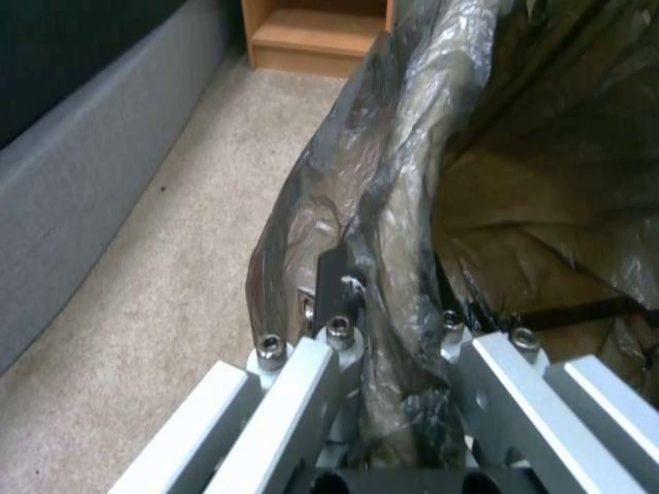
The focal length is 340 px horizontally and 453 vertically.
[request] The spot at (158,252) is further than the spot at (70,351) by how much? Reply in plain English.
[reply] The gap is 9.6 centimeters.
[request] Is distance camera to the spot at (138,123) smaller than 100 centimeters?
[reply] yep
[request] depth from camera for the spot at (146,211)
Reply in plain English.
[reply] Close to 59.1 centimeters.
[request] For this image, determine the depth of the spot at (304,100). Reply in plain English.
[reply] The spot at (304,100) sits about 79.7 centimeters away.
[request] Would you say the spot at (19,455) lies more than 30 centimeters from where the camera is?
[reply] yep
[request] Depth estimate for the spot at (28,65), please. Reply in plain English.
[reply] The camera is 41.8 centimeters from the spot at (28,65).
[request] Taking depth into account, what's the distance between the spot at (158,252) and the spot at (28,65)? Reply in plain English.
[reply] It comes to 24.1 centimeters.
